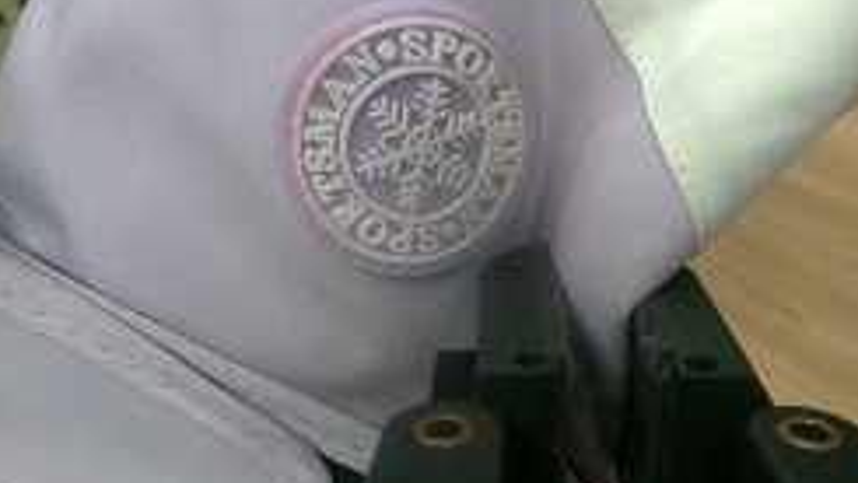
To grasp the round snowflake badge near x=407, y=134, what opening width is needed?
2.9 centimetres wide.
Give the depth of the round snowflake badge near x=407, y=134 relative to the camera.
The depth is 9.2 centimetres.
